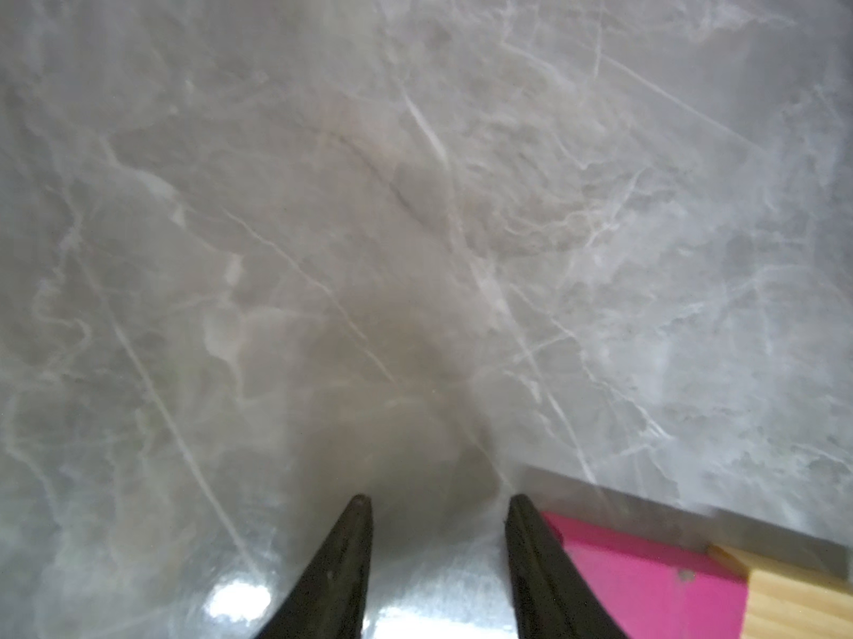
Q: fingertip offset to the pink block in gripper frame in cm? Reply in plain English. Travel 6.3 centimetres right, 1.9 centimetres down and 0.8 centimetres back.
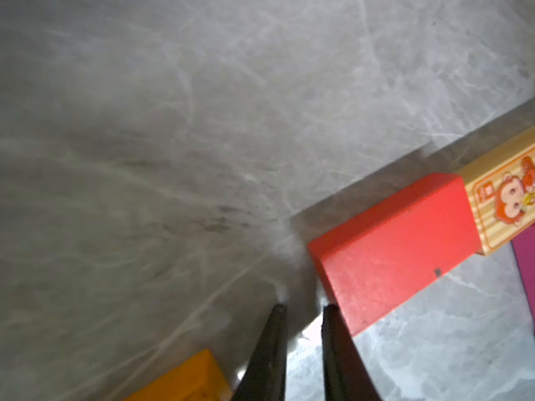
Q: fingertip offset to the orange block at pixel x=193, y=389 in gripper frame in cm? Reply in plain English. Travel 3.2 centimetres left, 0.1 centimetres down and 1.9 centimetres back.
